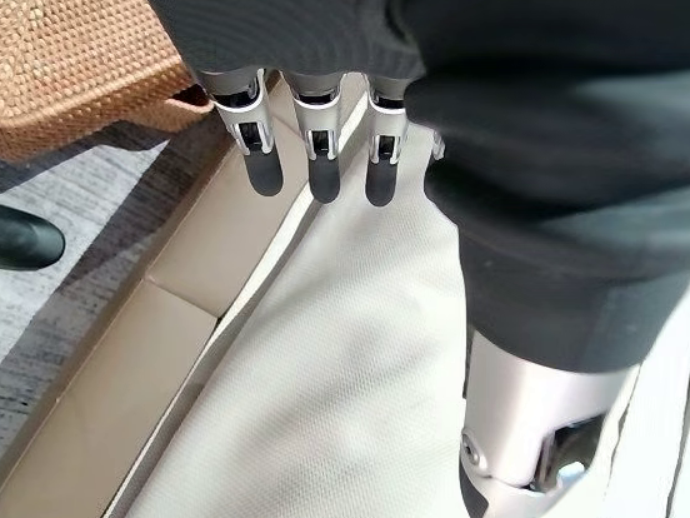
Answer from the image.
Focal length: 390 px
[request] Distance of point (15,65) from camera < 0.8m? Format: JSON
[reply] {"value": true}
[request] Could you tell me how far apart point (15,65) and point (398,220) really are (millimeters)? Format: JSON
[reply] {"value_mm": 353}
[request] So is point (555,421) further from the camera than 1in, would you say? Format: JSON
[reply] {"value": true}
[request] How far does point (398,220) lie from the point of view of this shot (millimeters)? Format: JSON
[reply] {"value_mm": 374}
